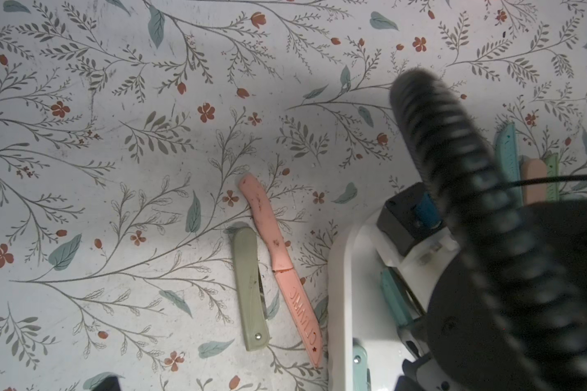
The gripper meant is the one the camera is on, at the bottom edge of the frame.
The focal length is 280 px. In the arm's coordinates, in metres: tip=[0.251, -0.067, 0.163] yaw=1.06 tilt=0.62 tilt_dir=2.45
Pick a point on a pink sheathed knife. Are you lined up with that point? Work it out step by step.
Pink sheathed knife: pixel (283, 268)
Where the gripper would land if lowered vertically: (234, 319)
Offset right in the image ≈ 0.043 m
Offset up in the image ≈ 0.041 m
Image right, in the arm's axes = (cos(yaw), sin(yaw)) = (cos(1.06), sin(1.06)) = (0.489, 0.872)
Image up, in the arm's axes = (-sin(yaw), cos(yaw)) = (-0.872, 0.489)
Move = offset right · image right + offset up · image up = 0.043 · (0.489, 0.872) + 0.041 · (-0.872, 0.489) = (-0.015, 0.058) m
Goal = tip + move = (0.251, -0.067) + (-0.015, 0.058) = (0.236, -0.009) m
Length of the move = √((-0.015)² + 0.058²) = 0.060 m
Lined up (within 0.02 m)? 0.060 ≥ 0.02, so no
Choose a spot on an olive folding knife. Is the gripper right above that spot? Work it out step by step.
Olive folding knife: pixel (249, 289)
Where the gripper would land if lowered vertically: (234, 319)
Offset right in the image ≈ 0.013 m
Offset up in the image ≈ 0.024 m
Image right, in the arm's axes = (cos(yaw), sin(yaw)) = (cos(1.06), sin(1.06)) = (0.489, 0.872)
Image up, in the arm's axes = (-sin(yaw), cos(yaw)) = (-0.872, 0.489)
Move = offset right · image right + offset up · image up = 0.013 · (0.489, 0.872) + 0.024 · (-0.872, 0.489) = (-0.015, 0.023) m
Goal = tip + move = (0.251, -0.067) + (-0.015, 0.023) = (0.236, -0.044) m
Length of the move = √((-0.015)² + 0.023²) = 0.027 m
Lined up (within 0.02 m)? 0.027 ≥ 0.02, so no
